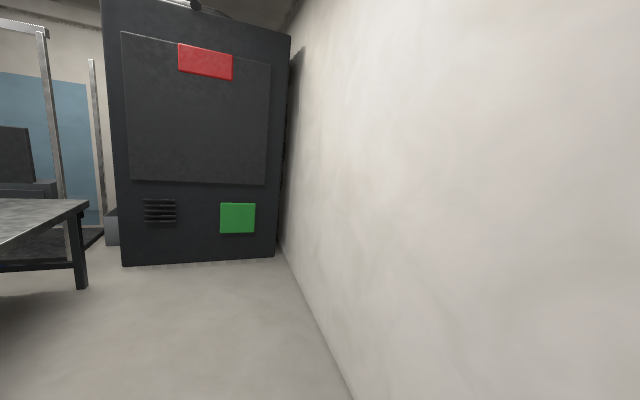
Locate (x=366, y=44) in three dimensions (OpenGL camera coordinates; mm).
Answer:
(292, 978, -1523)

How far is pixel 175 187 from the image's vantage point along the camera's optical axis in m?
2.648

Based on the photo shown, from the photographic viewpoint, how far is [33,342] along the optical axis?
5.595 ft

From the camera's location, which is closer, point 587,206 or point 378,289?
point 587,206

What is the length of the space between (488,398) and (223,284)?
2.416 m

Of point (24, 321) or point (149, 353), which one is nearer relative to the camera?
point (149, 353)

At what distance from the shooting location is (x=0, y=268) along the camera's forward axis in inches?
79.97

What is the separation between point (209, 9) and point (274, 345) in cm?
319.1

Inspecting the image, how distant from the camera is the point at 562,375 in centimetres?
61.9

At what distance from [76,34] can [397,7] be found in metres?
4.859

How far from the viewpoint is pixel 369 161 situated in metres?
1.464

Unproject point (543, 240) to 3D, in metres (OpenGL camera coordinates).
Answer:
(0.611, -0.111, -0.662)

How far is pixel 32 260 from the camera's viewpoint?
8.305 feet

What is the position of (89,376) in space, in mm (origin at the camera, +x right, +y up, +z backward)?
(-1453, -1113, -1526)

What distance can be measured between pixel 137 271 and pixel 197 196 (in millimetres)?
1024

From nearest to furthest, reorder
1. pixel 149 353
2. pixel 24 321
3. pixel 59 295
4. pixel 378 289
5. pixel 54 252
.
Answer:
pixel 378 289 → pixel 149 353 → pixel 24 321 → pixel 59 295 → pixel 54 252

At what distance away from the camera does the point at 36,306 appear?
2.019m

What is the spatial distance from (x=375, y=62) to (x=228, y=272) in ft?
8.462

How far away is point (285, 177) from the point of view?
346.4 cm

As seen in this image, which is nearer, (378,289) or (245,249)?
(378,289)

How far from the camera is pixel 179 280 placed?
2.576m

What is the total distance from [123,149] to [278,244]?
2.204m

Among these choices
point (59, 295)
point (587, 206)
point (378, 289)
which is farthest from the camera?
point (59, 295)
